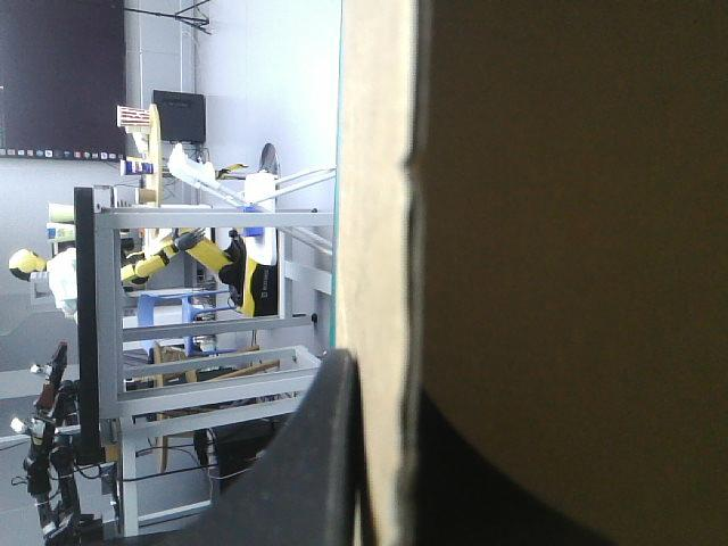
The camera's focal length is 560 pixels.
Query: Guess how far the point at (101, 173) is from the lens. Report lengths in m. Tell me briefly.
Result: Somewhere near 4.54 meters.
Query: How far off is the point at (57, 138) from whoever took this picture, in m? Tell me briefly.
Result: Estimated at 4.35 meters.
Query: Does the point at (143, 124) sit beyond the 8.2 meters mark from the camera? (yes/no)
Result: No.
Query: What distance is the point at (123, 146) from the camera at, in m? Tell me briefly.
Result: Around 4.55 meters.
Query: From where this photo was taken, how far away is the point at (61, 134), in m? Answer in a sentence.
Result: It's roughly 4.36 meters from the lens.
